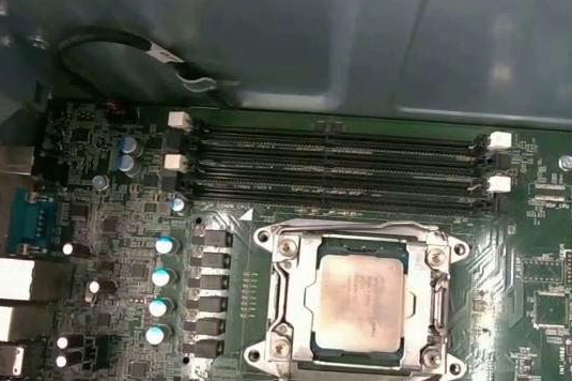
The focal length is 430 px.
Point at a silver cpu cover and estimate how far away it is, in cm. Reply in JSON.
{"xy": [357, 317], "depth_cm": 19.2}
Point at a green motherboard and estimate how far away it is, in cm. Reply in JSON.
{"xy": [550, 321], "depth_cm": 20.0}
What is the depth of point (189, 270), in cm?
20.2
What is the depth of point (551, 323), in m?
0.200
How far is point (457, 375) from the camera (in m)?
0.196
